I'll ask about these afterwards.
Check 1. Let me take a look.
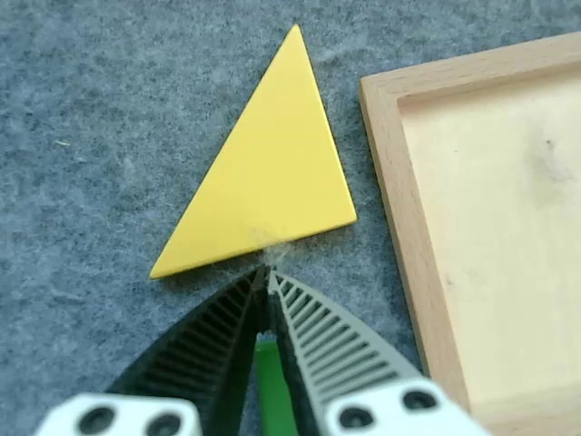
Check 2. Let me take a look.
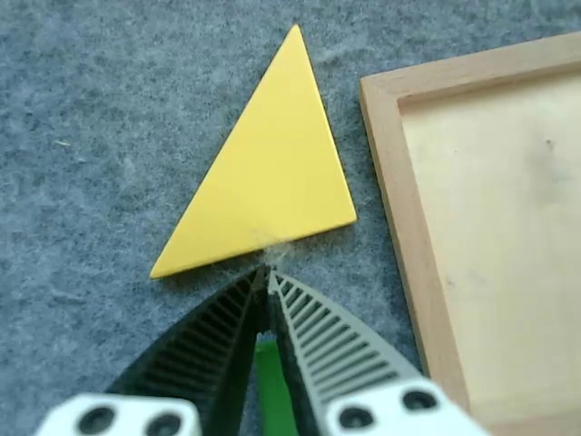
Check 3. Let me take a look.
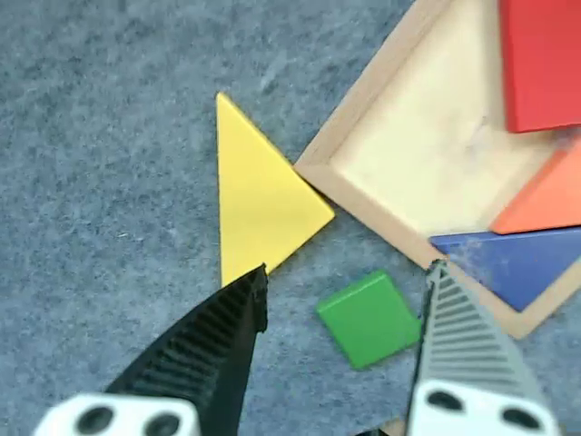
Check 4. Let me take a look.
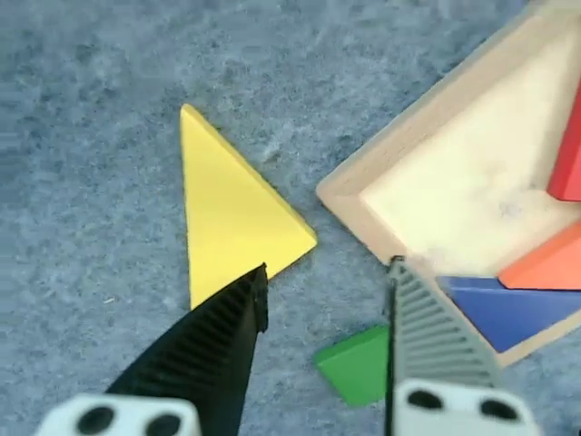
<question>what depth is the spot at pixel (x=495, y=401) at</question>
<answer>7.2 centimetres</answer>
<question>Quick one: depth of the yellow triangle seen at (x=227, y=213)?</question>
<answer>15.0 centimetres</answer>
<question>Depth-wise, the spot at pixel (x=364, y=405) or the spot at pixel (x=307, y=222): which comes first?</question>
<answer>the spot at pixel (x=307, y=222)</answer>
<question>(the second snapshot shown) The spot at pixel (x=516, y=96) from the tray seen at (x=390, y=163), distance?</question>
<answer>4.6 centimetres</answer>
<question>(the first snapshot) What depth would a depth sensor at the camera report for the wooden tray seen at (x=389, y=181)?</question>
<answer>13.0 centimetres</answer>
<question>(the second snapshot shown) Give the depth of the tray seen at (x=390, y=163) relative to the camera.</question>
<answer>13.1 centimetres</answer>
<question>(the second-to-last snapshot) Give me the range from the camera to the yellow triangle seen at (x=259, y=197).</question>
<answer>17.0 centimetres</answer>
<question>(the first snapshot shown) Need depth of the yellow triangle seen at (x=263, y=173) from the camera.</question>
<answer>12.9 centimetres</answer>
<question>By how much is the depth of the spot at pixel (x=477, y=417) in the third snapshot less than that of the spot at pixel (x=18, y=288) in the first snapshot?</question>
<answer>6.9 centimetres</answer>
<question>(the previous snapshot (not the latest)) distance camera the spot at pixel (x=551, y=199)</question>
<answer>15.5 centimetres</answer>
